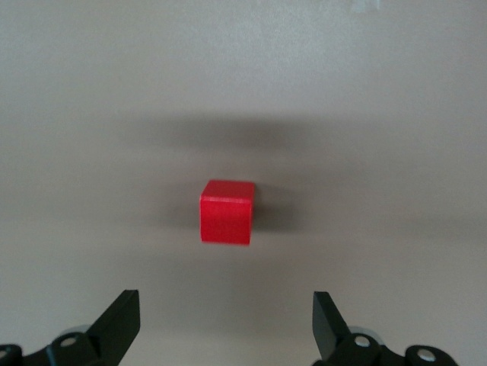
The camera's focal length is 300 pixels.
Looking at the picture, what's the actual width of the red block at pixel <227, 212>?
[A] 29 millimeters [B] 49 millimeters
[B] 49 millimeters
